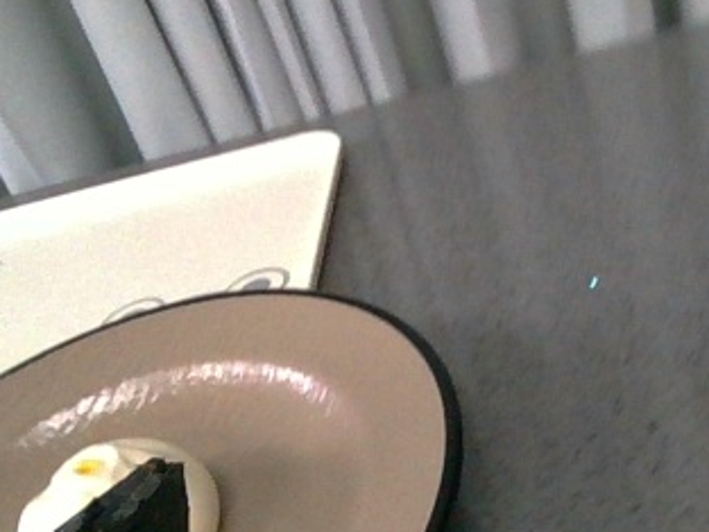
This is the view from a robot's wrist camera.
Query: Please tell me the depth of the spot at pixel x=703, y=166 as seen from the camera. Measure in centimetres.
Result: 51.6 cm
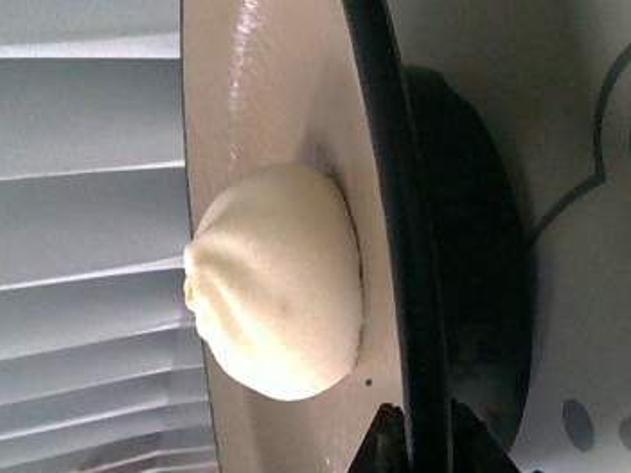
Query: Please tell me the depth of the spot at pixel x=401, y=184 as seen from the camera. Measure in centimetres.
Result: 7.7 cm
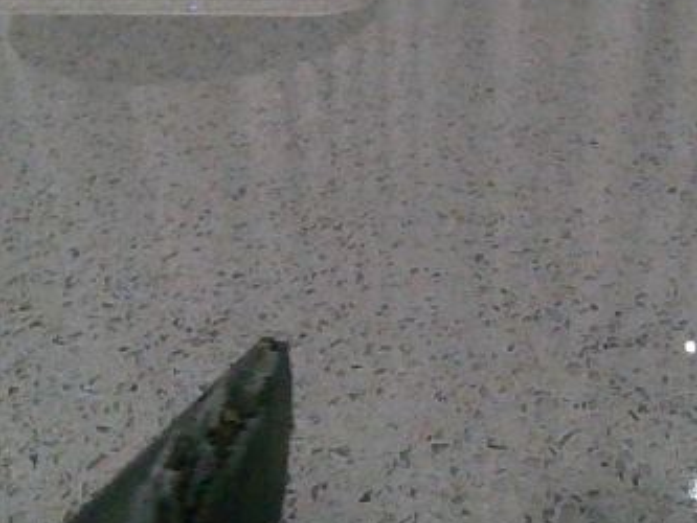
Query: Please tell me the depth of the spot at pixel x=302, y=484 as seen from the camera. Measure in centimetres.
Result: 16.0 cm
